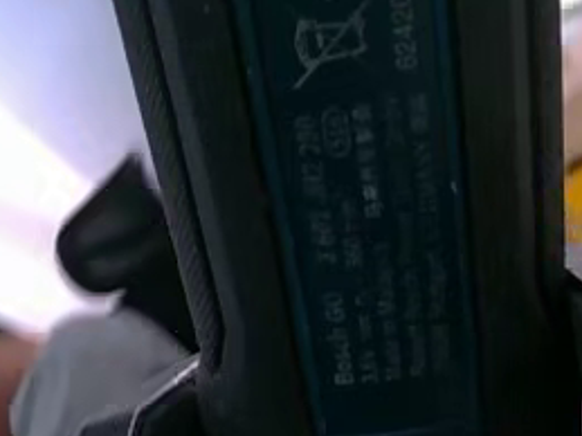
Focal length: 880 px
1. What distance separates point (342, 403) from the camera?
Maybe 7.1 cm.
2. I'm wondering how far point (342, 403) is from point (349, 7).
The distance is about 3.1 cm.
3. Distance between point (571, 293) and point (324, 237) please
That's roughly 2.6 cm.
